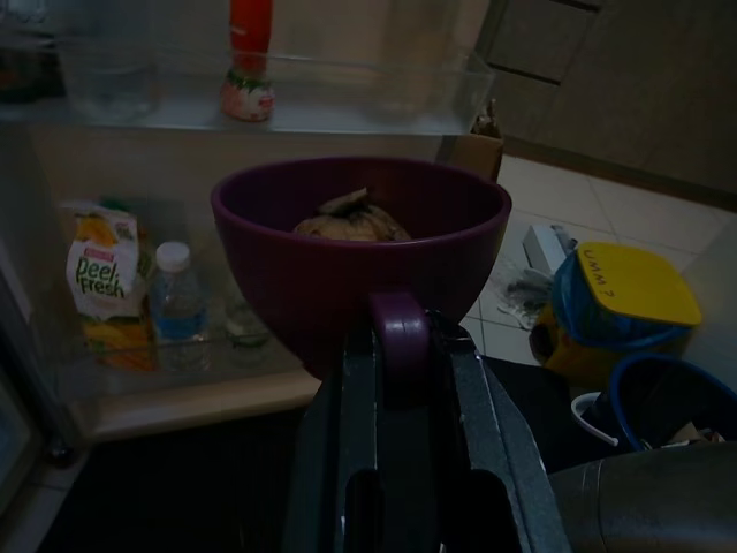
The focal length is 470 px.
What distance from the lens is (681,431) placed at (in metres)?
0.808

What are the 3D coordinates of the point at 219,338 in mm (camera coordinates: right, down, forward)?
(-160, 72, 500)

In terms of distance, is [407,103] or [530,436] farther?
[407,103]

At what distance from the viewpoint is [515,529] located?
61 mm

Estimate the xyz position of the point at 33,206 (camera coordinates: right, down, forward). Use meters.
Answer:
(-0.295, -0.056, 0.413)

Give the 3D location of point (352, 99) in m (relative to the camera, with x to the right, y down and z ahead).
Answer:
(-0.014, -0.135, 0.371)

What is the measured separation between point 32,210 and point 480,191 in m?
0.422

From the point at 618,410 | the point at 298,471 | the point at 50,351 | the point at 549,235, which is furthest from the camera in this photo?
the point at 549,235

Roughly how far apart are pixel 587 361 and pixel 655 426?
0.238 meters

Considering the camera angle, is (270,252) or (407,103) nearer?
(270,252)

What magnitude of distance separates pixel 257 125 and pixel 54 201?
0.224 metres

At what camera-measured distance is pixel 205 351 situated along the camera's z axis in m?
0.506

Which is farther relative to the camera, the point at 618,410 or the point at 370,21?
the point at 618,410

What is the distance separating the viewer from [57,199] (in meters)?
0.423

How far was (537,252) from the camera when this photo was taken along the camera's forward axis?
4.447ft

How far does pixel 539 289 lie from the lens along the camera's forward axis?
125.4cm

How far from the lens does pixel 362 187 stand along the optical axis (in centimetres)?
18.3

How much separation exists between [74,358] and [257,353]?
0.635 feet

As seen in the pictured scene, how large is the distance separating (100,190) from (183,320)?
143 mm

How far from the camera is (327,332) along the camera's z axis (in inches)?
4.63

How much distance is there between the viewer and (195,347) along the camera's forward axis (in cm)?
49.5

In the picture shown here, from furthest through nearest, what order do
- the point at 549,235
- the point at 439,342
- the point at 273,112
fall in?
the point at 549,235
the point at 273,112
the point at 439,342

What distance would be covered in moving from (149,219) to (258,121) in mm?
209
